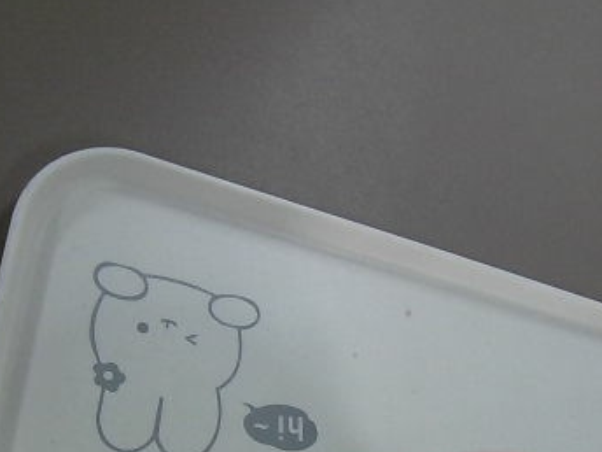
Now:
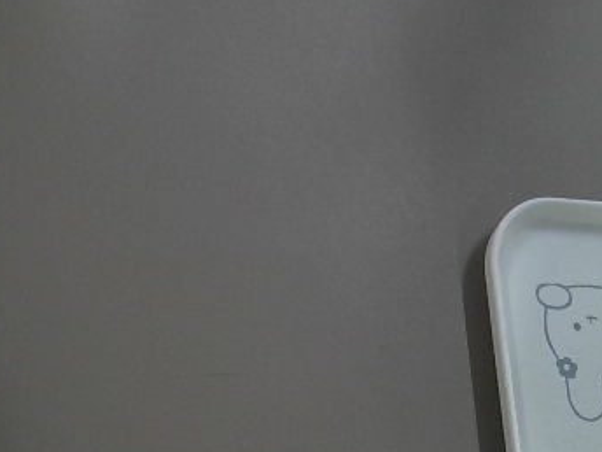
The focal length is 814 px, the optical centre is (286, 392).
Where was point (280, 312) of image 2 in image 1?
out of view
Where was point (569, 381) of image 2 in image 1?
[106, 394]
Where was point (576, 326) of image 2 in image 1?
[142, 327]
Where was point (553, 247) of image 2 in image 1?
[142, 222]
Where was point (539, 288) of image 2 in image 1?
[102, 266]
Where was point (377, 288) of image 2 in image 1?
out of view
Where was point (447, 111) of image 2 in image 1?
[41, 17]
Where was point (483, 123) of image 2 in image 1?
[91, 46]
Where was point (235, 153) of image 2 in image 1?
out of view
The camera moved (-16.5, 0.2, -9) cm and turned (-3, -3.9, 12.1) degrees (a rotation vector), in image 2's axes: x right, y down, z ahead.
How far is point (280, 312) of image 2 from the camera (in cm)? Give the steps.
Match in image 1: out of view, so can't triangulate
Estimated depth ≈ 32.5 cm
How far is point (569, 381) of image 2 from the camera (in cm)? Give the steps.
Match in image 1: (106, 394)
Lens distortion: small
Without the rotation = (106, 394) rotated by (3, 3.9, -12.1) degrees = (163, 383)
Parallax in x = 163 - 569 = -406 px
Pixels from centre = 163 - 286 = -123 px
Depth = (focal length * move right - pixels from centre * move ahead) / parallax = (814 * (-16.5) - (-123) * (-9)) / (-406) = (-13431 - 1107) / (-406) = -14538 / (-406) = 35.8 cm
